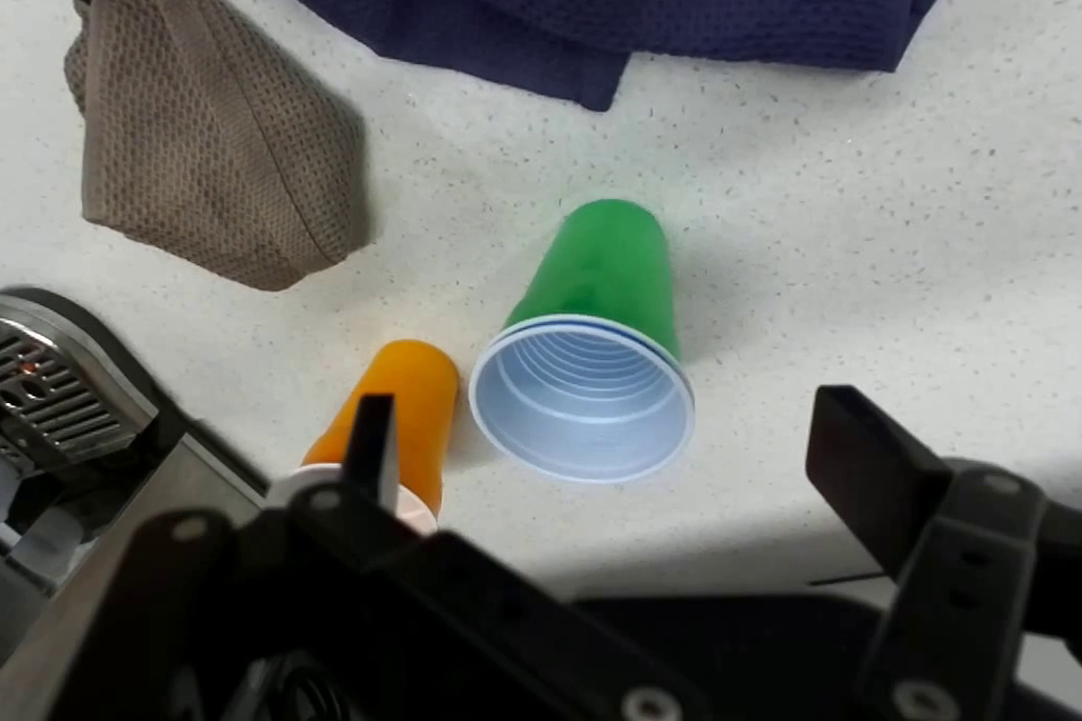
Input: If the green cup near column 581, row 391 stays put and the orange cup near column 413, row 372 is nudged so they touch, which way is the orange cup near column 413, row 372 nudged, right or left, as the camera sees it?
Output: right
Input: With the gripper at the image centre, which of its sides is more likely to bump the brown towel near column 221, row 143, right or left?
Output: left
